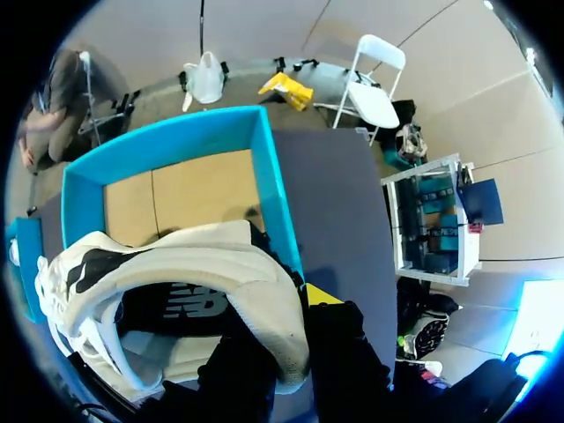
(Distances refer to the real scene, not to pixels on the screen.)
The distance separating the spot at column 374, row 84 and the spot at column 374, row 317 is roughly 216.6 cm.
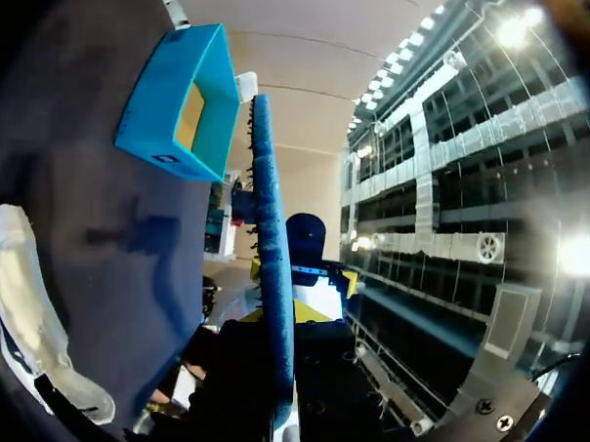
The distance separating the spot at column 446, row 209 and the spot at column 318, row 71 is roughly 461.1 cm.
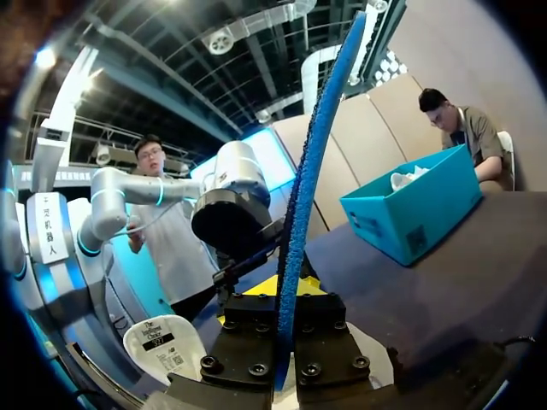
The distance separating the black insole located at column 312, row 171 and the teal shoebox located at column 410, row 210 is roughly 28.7 cm.
